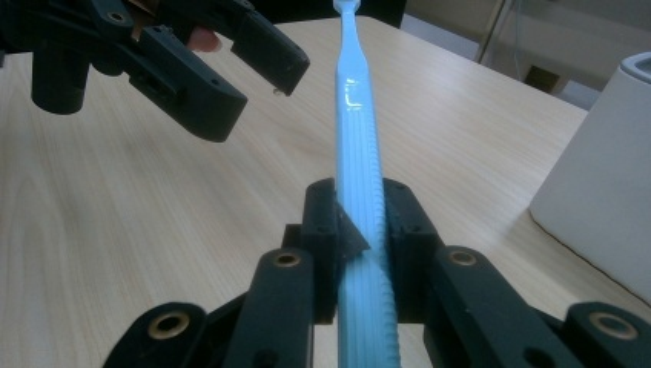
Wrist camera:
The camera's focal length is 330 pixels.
**If I'm looking through this camera, how far away is the point at x=237, y=281 (centimeters)? Round it.**
19 centimeters.

**what depth is the point at x=28, y=143 at
(in centimeters) Round it.**
26 centimeters.

**Could you figure out which of the point at x=519, y=216 and the point at x=611, y=177 is farther away?**
The point at x=519, y=216.

**The point at x=415, y=45 vs the point at x=512, y=60: is the first one nearer the camera?**
Yep.

**Let me know the depth of the point at x=252, y=101. (in centimeters) Round it.**
34 centimeters.

